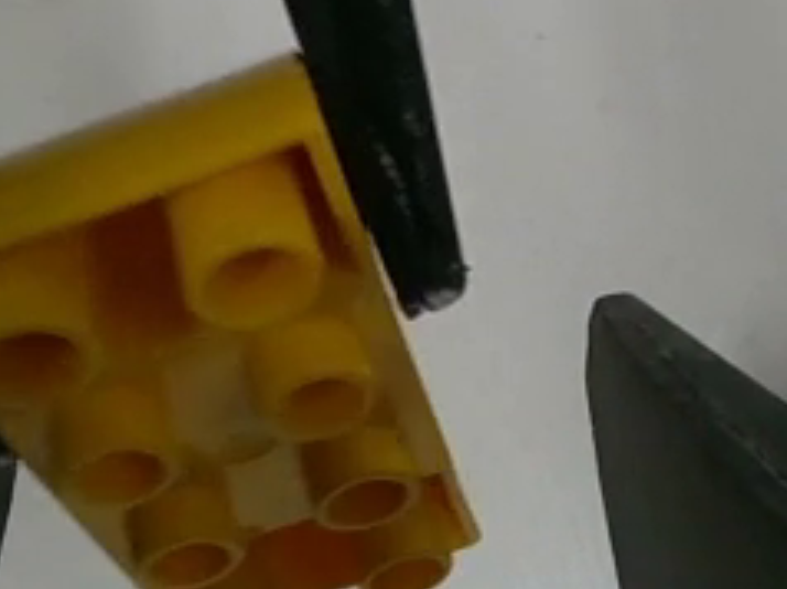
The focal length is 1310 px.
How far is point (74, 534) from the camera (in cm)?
40.3
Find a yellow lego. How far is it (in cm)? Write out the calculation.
Position in the image: (150, 292)
Edges: (17, 448), (393, 309)
Span in the image = √((393 - 17)² + (448 - 309)²) = 401 px
True span ≈ 3.0 cm
Depth = focal length × true span / span in the image = 1310 × 3.0 / 401 = 9.8 cm
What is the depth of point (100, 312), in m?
0.091
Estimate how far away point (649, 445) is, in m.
0.119
